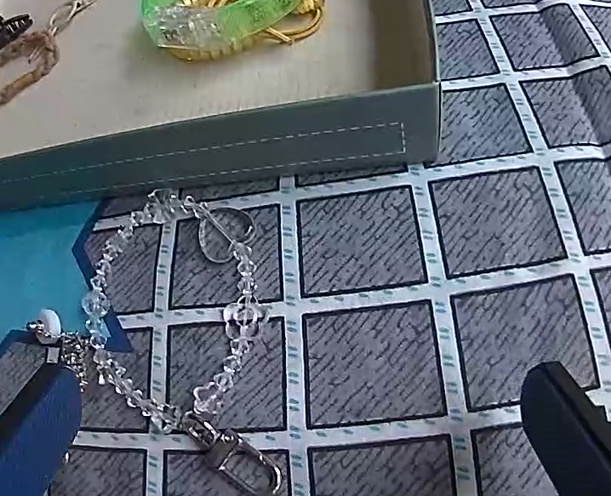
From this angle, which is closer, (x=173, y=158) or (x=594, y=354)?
(x=594, y=354)

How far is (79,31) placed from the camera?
25.0 centimetres

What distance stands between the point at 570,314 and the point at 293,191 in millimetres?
96

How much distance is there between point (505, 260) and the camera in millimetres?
146

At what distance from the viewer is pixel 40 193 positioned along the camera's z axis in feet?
0.61

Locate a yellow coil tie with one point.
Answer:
(288,26)

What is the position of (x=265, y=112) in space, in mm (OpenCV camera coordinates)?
(-11, -38, 145)

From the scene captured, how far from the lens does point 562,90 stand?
0.17m

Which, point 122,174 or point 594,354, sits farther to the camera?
point 122,174

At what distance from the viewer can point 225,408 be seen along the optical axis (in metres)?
0.14

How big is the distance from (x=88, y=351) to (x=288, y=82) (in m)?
0.12

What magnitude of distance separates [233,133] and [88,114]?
0.322 feet

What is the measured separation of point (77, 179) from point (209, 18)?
78mm

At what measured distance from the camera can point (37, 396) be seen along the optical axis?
0.09m

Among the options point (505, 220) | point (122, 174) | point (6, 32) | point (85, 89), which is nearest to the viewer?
point (505, 220)

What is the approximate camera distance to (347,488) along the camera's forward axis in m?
0.13

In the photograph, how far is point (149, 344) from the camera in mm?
159

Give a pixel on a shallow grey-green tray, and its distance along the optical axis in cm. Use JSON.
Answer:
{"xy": [161, 154], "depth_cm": 16.3}

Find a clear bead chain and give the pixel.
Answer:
[178, 311]

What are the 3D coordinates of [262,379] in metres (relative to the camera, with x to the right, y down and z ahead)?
(-0.012, 0.037, 0.146)
